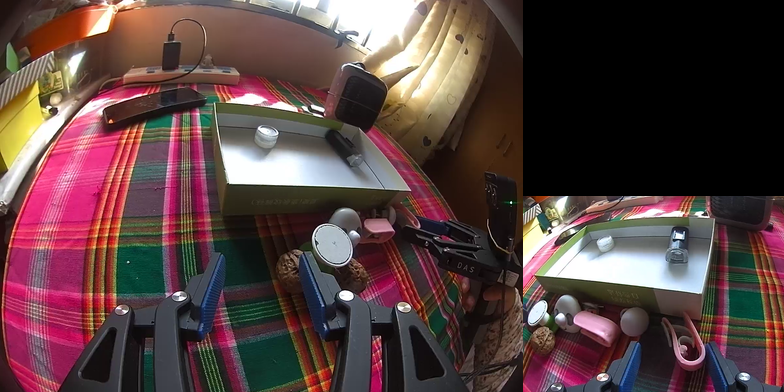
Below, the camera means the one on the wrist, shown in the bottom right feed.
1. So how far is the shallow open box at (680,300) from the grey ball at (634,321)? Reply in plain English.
About 0.041 metres, straight-line.
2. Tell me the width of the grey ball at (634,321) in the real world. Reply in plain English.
roughly 0.025 metres
